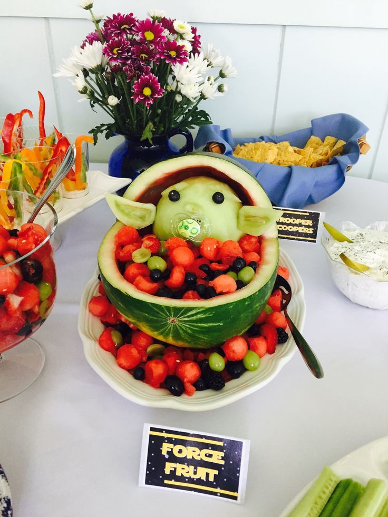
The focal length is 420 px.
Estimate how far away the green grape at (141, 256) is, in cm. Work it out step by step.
Edges: (131, 255), (151, 255)
True span: about 3.4 cm
Span in the image = 151 - 131 = 20 px
Distance from the camera = focal length * true span / span in the image = 420 * 3.4 / 20 = 71.4 cm
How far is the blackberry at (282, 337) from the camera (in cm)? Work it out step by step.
Edges: (282, 327), (282, 344)
True span: about 2.9 cm
Span in the image = 344 - 327 = 17 px
Distance from the camera = focal length * true span / span in the image = 420 * 2.9 / 17 = 71.6 cm
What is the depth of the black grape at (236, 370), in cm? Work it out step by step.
Edges: (225, 370), (245, 370)
True span: about 3.1 cm
Span in the image = 245 - 225 = 20 px
Distance from the camera = focal length * true span / span in the image = 420 * 3.1 / 20 = 65.1 cm
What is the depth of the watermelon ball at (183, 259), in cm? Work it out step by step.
Edges: (169, 257), (194, 257)
True span: about 4.2 cm
Span in the image = 194 - 169 = 25 px
Distance from the camera = focal length * true span / span in the image = 420 * 4.2 / 25 = 70.6 cm
